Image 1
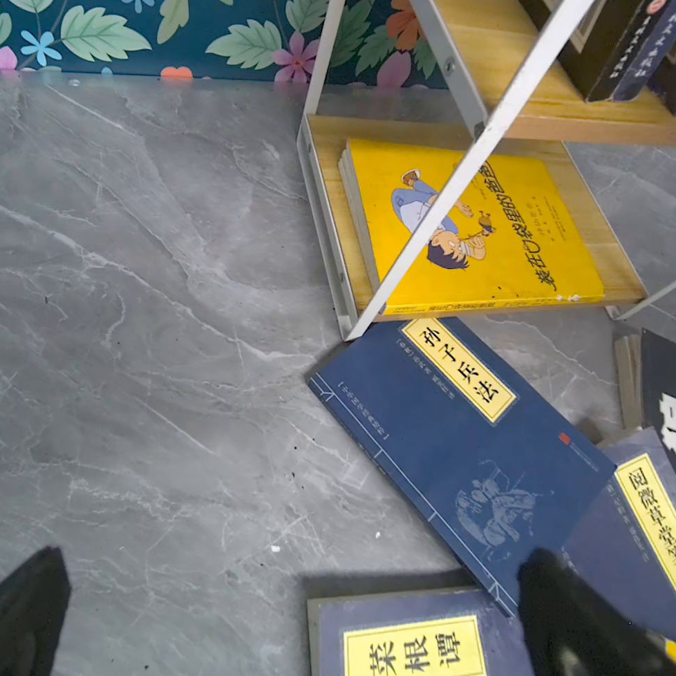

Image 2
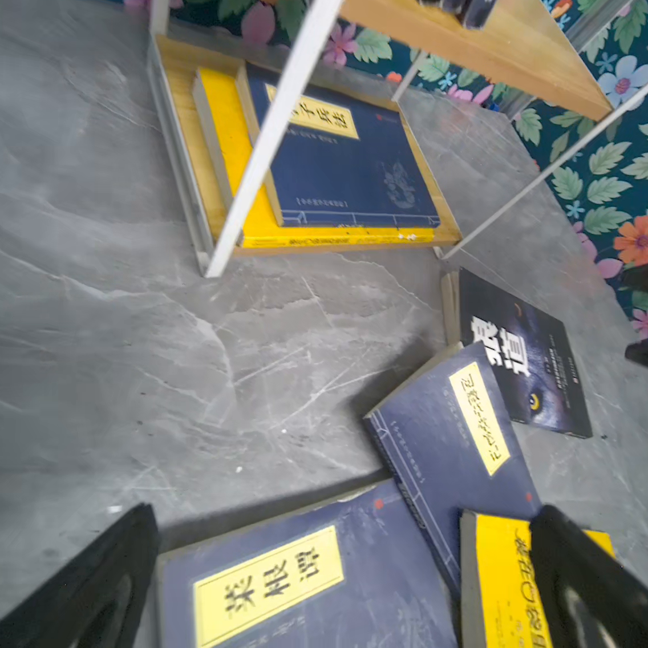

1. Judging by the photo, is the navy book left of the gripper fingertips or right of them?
right
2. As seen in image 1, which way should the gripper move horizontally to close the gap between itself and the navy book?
right
